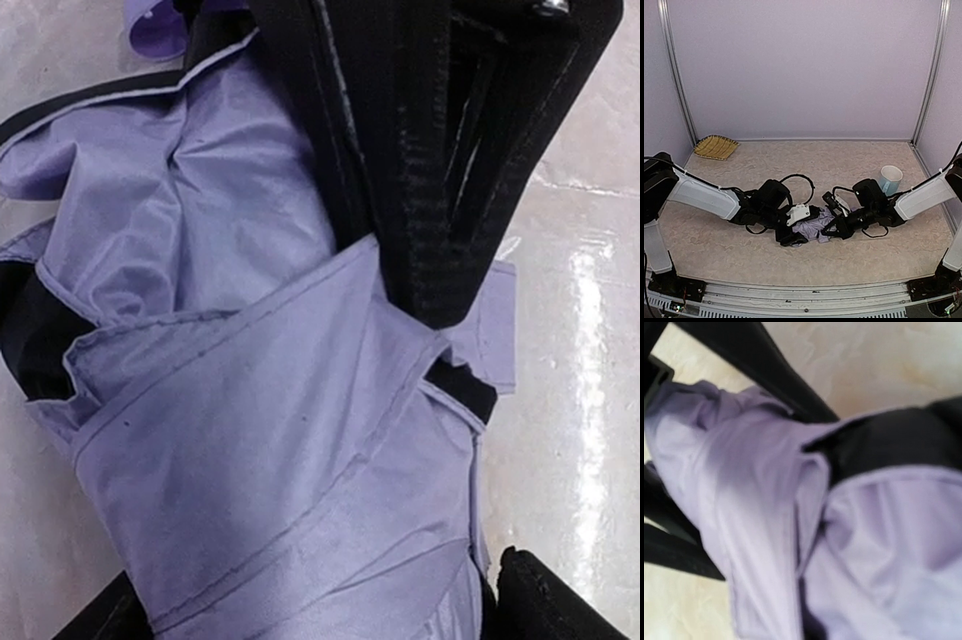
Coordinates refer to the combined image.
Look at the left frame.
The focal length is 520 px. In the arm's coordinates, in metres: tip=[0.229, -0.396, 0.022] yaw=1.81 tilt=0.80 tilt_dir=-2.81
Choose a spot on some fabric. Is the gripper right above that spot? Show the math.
Fabric: pixel (281, 460)
Where the gripper would land: (332, 584)
Offset right in the image ≈ -0.001 m
Offset up in the image ≈ 0.022 m
Image right, in the arm's axes = (cos(yaw), sin(yaw)) = (cos(1.81), sin(1.81)) = (-0.237, 0.972)
Image up, in the arm's axes = (-sin(yaw), cos(yaw)) = (-0.972, -0.237)
Move = offset right × image right + offset up × image up = -0.001 × (-0.237, 0.972) + 0.022 × (-0.972, -0.237) = (-0.021, -0.006) m
Target = tip + move = (0.229, -0.396) + (-0.021, -0.006) = (0.208, -0.402) m
Distance to move = √((-0.021)² + (-0.006)²) = 0.022 m
Lined up (within 0.02 m)? 0.022 ≥ 0.02, so no
